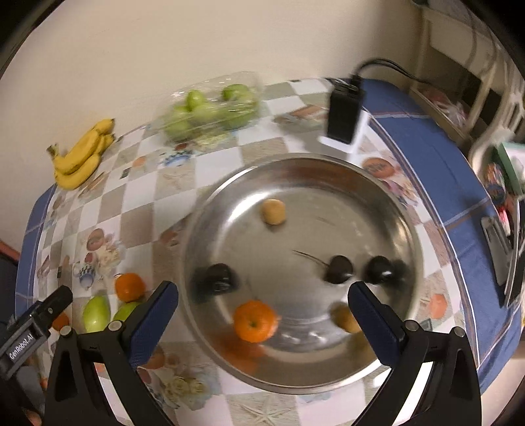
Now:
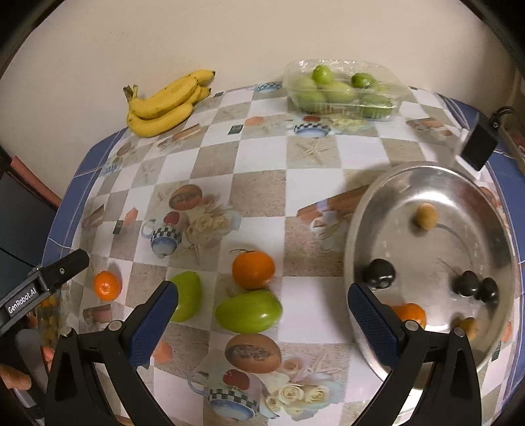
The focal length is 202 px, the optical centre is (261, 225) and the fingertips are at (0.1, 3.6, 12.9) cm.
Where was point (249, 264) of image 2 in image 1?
[121, 283]
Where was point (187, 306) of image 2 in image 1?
[100, 322]
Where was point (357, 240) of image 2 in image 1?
[187, 252]
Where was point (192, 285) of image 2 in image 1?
[100, 306]
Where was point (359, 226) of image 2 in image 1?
[189, 240]
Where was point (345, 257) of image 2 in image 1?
[176, 269]
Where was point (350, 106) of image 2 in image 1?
[211, 124]
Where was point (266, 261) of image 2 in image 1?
[135, 280]
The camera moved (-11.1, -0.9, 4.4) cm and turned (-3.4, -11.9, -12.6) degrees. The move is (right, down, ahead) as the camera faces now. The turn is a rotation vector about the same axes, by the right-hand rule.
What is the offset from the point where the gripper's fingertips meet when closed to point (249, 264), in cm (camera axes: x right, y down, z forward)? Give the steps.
Match in image 1: (121, 283)
Lens distortion: too large to triangulate
Estimated depth ≈ 16.0 cm
Right of the camera = (x − centre x) × depth / focal length = (249 − 261) × 16.0 / 202 = -1.0 cm
Down from the camera = (y − centre y) × depth / focal length = (264 − 225) × 16.0 / 202 = 3.1 cm
From the fingertips = (right, down, depth) − fingertips = (-1.0, 3.1, 16.0) − (0.1, 3.6, 12.9) = (-1.1, -0.5, 3.1) cm
Between the fingers? no
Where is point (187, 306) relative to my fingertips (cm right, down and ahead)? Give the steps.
Match in image 1: (100, 322)
Lens distortion: too large to triangulate
Estimated depth ≈ 16.1 cm
Right of the camera ≈ -6.6 cm
Down from the camera ≈ 7.3 cm
From the fingertips = (right, down, depth) − fingertips = (-6.6, 7.3, 16.1) − (0.1, 3.6, 12.9) = (-6.7, 3.7, 3.2) cm
Between the fingers? no
